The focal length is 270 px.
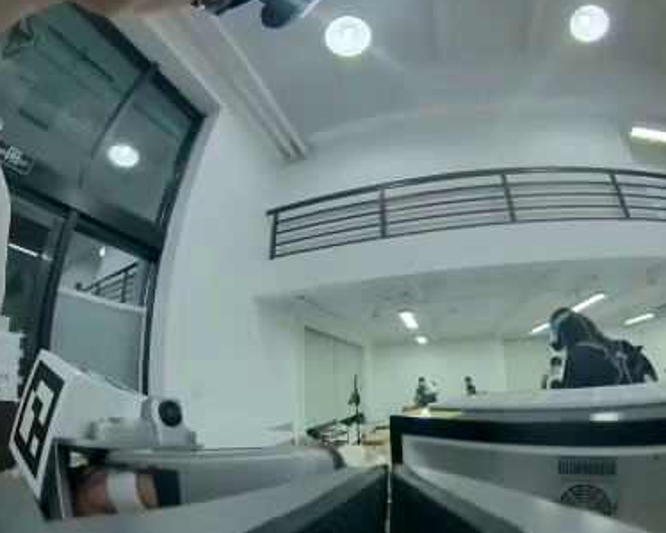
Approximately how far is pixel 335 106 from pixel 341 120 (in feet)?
0.835

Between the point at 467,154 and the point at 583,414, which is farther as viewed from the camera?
the point at 467,154

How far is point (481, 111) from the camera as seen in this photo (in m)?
3.610

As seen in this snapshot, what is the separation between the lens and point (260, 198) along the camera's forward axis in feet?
13.148

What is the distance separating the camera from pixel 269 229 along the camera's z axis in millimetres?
4113

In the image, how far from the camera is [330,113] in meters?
4.073

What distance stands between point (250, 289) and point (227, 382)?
1.196m

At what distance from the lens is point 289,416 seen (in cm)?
358.4

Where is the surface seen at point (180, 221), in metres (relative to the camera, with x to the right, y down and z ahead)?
(-1.559, -0.498, 2.745)

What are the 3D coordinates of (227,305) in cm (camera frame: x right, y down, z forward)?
(-121.9, 40.9, 305.6)

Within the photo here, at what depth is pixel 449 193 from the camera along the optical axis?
126.30 inches

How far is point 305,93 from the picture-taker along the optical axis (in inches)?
150.69

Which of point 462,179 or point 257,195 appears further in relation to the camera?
point 257,195

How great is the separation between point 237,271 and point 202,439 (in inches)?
75.37

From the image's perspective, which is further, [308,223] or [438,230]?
[308,223]

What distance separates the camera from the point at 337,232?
3562 mm

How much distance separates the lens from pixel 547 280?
3123mm

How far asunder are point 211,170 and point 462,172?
9.958 feet

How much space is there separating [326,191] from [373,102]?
1.503m

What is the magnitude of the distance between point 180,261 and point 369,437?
441.8 cm

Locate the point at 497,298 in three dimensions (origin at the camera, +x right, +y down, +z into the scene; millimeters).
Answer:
(2719, 438, 3901)

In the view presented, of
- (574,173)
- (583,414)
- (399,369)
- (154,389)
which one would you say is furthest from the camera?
(399,369)

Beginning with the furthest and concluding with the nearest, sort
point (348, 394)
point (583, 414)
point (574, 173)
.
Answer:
point (348, 394) > point (574, 173) > point (583, 414)
